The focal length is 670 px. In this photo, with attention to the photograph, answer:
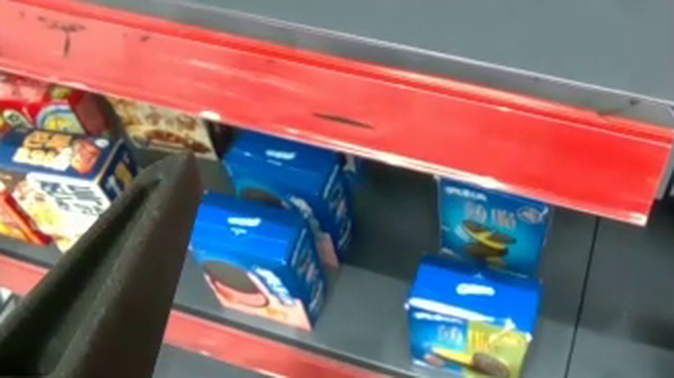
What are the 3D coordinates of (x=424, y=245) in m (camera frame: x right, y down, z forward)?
(0.091, 0.058, 0.687)

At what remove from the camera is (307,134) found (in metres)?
0.292

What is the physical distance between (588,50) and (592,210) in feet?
0.205

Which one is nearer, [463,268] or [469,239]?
[463,268]

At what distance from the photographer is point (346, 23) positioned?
0.905 feet

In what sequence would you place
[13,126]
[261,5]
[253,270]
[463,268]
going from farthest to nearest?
[13,126] > [253,270] > [463,268] > [261,5]

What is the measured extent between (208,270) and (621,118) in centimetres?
45.2

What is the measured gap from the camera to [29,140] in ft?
2.060

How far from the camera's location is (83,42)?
315 millimetres

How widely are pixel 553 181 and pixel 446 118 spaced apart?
0.049 metres

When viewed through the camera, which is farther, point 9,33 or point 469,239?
point 469,239

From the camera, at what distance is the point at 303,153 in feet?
1.982

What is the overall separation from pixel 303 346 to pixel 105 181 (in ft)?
0.763

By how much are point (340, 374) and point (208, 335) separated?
14.4 centimetres

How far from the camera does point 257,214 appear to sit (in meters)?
0.581

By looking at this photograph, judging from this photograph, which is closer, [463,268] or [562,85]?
[562,85]

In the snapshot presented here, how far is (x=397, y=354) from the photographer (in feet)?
2.046

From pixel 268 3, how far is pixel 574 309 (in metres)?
0.464

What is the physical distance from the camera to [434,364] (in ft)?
1.970

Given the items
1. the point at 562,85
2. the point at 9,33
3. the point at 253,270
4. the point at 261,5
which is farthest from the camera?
the point at 253,270

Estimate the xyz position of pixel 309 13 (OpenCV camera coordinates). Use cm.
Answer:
(-1.1, -7.3, 28.3)

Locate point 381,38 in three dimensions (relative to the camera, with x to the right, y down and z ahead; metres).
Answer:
(0.018, -0.060, 0.269)

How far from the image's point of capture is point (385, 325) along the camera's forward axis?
0.643 m
